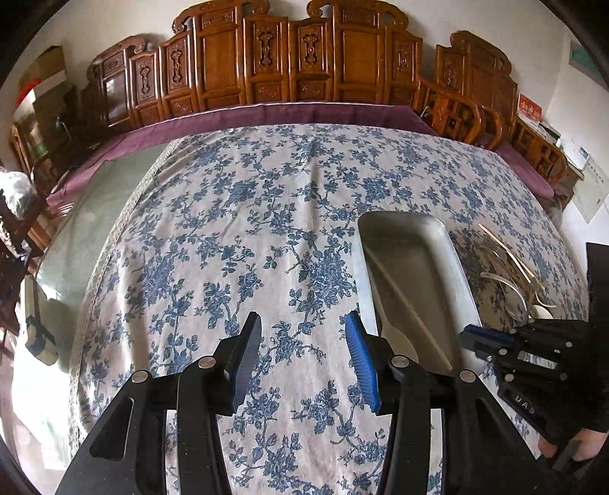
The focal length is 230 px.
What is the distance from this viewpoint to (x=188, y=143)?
49.9cm

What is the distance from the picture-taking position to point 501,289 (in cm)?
26.8

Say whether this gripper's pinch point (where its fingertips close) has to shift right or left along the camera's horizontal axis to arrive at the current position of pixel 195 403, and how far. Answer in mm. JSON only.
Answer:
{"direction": "left", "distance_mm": 35}

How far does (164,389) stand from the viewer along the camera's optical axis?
67 mm

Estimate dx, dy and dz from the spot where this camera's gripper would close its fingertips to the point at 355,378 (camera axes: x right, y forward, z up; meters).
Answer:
(0.053, 0.084, -0.088)

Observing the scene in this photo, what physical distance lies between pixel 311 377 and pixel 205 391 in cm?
17.3

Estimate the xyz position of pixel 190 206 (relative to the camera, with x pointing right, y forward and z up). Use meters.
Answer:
(-0.195, 0.361, 0.091)

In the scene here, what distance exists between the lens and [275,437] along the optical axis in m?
0.179

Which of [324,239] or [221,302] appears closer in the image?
[221,302]

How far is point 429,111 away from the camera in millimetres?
860

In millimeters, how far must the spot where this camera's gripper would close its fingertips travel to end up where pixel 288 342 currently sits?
122

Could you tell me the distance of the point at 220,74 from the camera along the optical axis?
2.838 ft

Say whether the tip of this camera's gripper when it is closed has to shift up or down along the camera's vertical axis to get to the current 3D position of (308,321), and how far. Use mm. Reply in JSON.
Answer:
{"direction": "down", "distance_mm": 33}

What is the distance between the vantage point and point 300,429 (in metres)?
0.184

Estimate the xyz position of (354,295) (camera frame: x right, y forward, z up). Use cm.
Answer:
(5.9, 27.0, -4.3)

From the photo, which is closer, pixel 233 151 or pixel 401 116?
pixel 233 151

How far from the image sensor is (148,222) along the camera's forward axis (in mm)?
344

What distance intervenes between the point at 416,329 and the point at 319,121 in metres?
0.844

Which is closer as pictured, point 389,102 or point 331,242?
point 331,242

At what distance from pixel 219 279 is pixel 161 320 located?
3.70 inches

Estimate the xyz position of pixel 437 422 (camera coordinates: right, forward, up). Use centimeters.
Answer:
(14.5, 17.6, -17.8)

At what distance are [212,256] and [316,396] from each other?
0.219 metres

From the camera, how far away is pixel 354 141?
49.1 cm

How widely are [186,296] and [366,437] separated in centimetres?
26.3

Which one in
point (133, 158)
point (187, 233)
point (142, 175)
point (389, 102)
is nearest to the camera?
point (187, 233)

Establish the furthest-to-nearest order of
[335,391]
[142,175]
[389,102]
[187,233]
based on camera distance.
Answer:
[389,102]
[142,175]
[187,233]
[335,391]

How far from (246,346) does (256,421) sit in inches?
6.12
